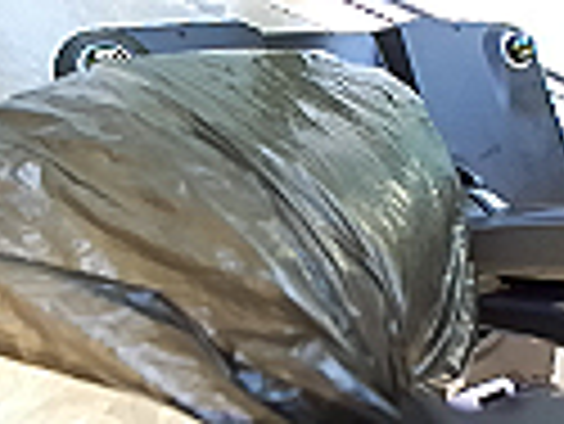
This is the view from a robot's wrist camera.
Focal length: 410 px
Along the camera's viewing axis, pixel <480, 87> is 22.7 inches out.
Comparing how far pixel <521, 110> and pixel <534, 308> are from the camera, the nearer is pixel <534, 308>.
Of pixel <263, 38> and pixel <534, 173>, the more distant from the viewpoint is pixel <534, 173>.
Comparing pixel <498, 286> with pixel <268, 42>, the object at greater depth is pixel <268, 42>.
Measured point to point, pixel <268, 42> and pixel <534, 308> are 16.2 inches apart.
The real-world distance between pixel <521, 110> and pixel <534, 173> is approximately 3.7 inches.
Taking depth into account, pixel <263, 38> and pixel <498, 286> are 15.5 inches apart.
